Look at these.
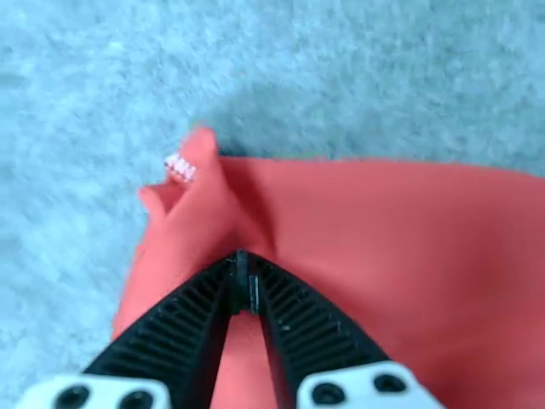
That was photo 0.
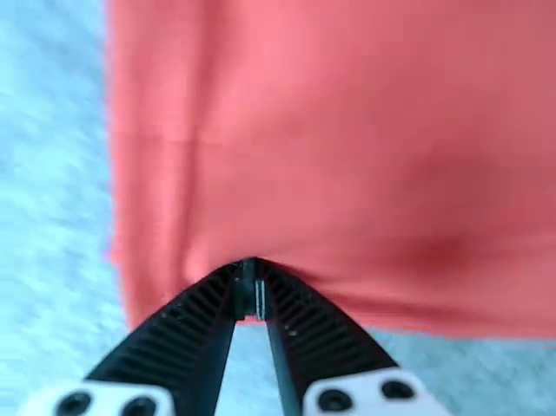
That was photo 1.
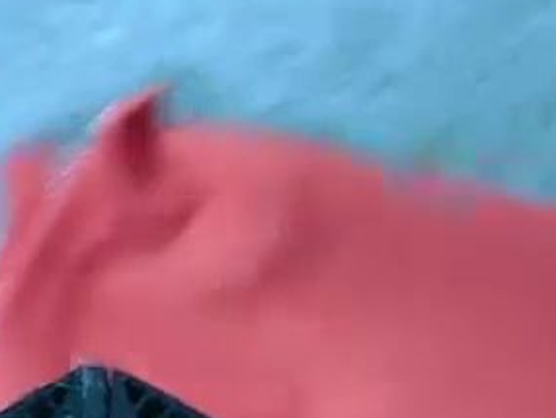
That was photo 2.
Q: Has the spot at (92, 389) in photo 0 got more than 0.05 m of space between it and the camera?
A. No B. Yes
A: B. Yes
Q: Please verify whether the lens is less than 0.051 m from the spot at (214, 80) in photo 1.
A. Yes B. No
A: B. No
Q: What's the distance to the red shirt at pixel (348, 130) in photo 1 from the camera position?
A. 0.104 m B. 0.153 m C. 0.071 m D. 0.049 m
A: A. 0.104 m
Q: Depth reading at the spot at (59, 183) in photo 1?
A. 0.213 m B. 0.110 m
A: B. 0.110 m
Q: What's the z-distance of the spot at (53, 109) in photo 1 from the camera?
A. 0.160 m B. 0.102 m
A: B. 0.102 m
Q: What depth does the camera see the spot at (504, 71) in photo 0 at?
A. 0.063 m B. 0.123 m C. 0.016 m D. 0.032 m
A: B. 0.123 m
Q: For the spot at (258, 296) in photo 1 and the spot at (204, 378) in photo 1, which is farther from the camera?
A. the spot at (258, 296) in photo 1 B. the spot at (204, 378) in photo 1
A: A. the spot at (258, 296) in photo 1
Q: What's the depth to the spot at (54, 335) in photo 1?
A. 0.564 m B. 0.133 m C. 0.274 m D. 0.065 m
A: B. 0.133 m
